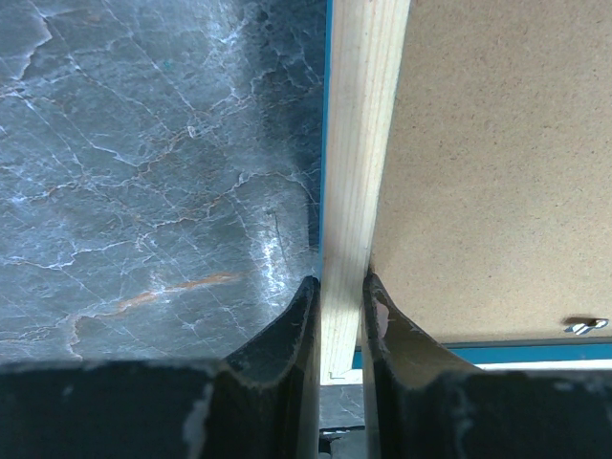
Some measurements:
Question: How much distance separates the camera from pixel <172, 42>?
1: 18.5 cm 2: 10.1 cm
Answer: 2

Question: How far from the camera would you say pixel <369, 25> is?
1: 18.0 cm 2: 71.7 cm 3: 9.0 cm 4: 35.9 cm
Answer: 3

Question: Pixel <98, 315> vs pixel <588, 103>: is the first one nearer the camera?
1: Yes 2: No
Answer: 2

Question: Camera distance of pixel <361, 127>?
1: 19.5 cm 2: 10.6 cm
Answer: 2

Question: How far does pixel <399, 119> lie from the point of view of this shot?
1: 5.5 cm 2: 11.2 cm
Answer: 2

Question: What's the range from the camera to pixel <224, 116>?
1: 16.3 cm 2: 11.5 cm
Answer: 2

